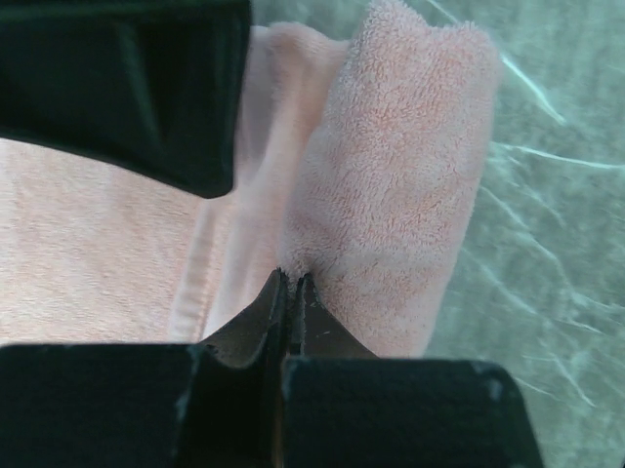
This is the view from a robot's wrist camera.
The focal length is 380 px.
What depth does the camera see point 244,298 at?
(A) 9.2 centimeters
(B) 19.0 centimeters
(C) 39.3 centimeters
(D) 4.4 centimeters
(B)
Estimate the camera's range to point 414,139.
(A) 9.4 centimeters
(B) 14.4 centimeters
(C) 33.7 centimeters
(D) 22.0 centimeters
(B)
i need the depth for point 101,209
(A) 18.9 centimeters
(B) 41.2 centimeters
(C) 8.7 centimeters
(A)
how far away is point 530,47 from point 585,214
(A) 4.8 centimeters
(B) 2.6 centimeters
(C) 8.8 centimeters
(C)
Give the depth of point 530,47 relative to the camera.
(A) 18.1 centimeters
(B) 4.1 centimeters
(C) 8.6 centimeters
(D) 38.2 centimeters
(A)
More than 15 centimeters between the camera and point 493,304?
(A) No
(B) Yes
(B)
